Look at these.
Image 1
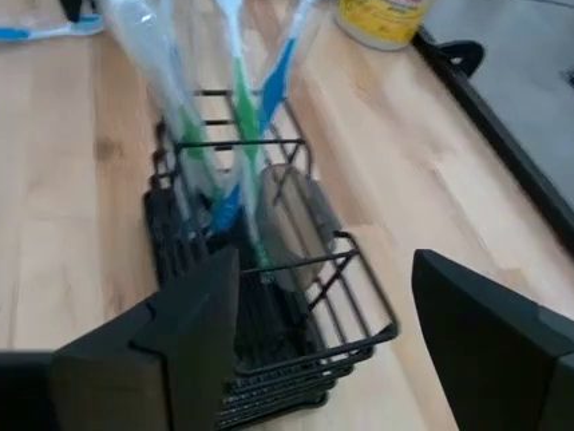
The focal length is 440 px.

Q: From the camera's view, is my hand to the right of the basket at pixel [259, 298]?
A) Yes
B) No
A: A) Yes
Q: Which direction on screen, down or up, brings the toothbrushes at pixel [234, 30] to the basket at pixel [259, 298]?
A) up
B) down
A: B) down
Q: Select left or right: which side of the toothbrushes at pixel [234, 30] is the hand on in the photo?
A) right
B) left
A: A) right
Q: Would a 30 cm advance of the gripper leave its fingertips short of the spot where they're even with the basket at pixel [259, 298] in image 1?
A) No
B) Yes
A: A) No
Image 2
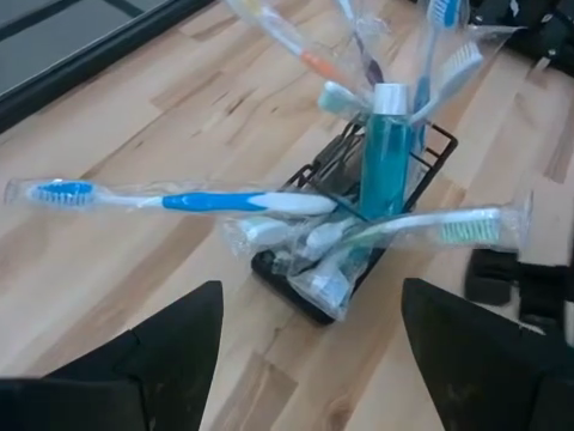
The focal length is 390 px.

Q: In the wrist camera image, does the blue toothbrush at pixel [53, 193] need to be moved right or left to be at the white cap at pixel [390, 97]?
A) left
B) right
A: B) right
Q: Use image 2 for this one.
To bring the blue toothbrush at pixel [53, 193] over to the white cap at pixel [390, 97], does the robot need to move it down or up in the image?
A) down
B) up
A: B) up
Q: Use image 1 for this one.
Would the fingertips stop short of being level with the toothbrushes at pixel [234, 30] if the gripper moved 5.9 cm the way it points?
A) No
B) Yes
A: B) Yes
